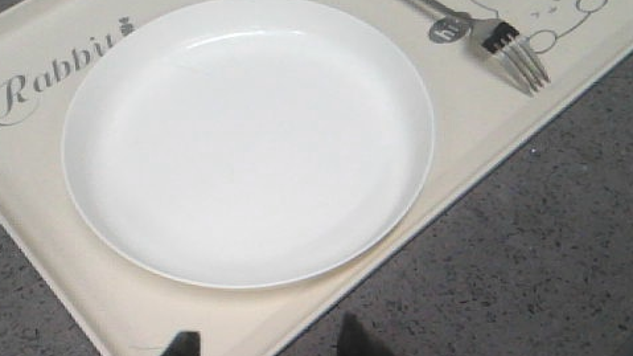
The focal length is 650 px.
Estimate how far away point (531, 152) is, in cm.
33.1
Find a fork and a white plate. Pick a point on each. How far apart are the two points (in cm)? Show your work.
Fork: pixel (494, 36), depth: about 35.0 cm
White plate: pixel (247, 142), depth: about 33.9 cm
Offset across the image: about 14.4 cm
Depth offset = 35.0 - 33.9 = 1.1 cm
Total distance = sqrt(offset across the image^2 + depth offset^2) = sqrt(14.4^2 + 1.1^2) = 14.4 cm
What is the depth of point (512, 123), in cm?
34.0
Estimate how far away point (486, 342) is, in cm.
28.0
